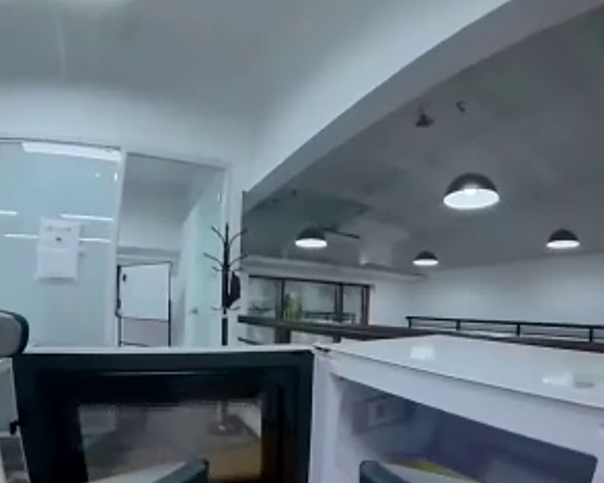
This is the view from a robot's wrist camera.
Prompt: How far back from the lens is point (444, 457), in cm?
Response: ~42.4 cm

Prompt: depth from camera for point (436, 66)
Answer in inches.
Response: ~50.3 in

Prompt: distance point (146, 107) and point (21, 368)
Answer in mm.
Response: ~2767 mm

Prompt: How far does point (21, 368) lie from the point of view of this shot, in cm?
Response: ~22.3 cm

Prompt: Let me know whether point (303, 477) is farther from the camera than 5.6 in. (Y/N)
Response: Y

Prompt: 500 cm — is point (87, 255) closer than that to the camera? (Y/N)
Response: Y

